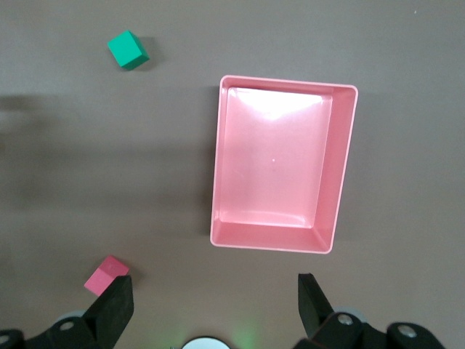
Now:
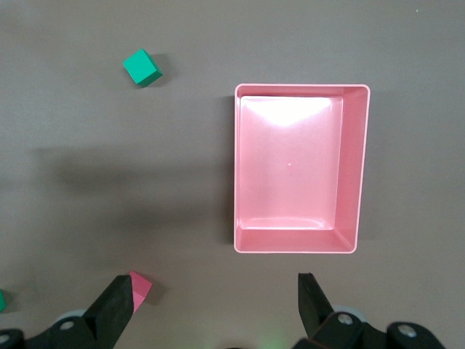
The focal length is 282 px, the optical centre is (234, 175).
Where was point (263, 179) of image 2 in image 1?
[245, 173]
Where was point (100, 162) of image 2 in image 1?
[81, 144]
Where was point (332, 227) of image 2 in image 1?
[311, 225]
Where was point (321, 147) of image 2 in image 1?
[306, 146]
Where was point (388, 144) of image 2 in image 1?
[373, 147]
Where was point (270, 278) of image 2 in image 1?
[246, 271]
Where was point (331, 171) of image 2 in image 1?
[315, 170]
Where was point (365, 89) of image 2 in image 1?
[354, 90]
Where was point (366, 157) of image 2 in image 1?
[351, 158]
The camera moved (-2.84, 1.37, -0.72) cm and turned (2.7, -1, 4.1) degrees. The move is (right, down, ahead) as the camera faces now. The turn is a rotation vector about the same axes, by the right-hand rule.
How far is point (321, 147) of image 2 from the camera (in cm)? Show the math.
Match in image 1: (306, 146)
Lens distortion: small
Without the rotation = (306, 146) rotated by (-2.7, 1, -4.1) degrees = (309, 154)
Disparity in x = 309 − 321 = -12 px
Pixels from centre = 309 − 234 = 75 px
Depth = (focal length × move right − pixels from centre × move ahead) ÷ disparity = (282 × (-2.84) − 75 × (-0.72)) ÷ (-12) = (-800.88 − (-54)) ÷ (-12) = -746.88 ÷ (-12) = 62.2 cm
